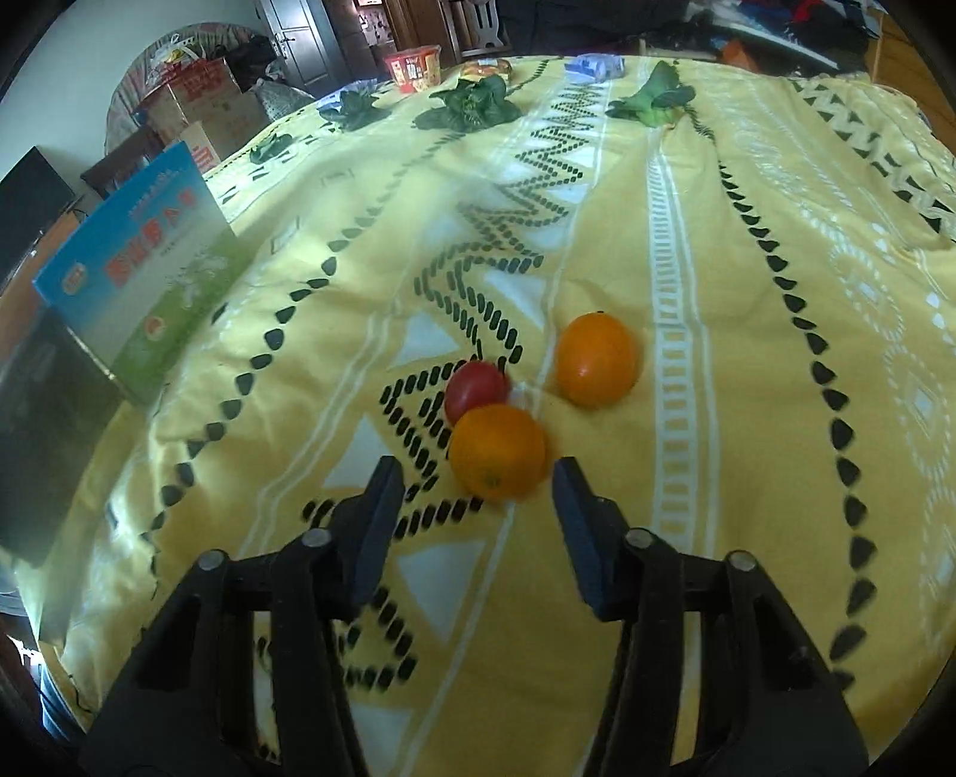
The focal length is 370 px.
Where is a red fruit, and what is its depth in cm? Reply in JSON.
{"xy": [477, 387], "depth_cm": 15.2}
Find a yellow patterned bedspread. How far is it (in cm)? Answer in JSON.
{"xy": [747, 299], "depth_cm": 15.8}
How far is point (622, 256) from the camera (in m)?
0.20
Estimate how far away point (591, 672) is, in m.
0.09
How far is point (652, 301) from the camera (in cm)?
17.1
